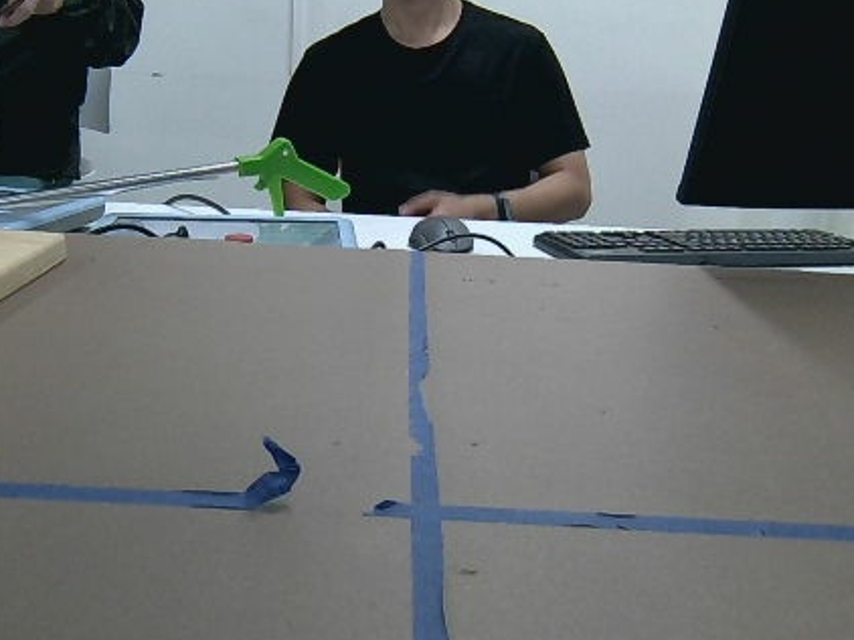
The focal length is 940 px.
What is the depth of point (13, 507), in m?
0.309
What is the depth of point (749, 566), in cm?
29.8
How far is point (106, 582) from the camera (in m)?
0.271
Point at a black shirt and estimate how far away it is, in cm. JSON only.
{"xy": [464, 112], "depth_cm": 159.2}
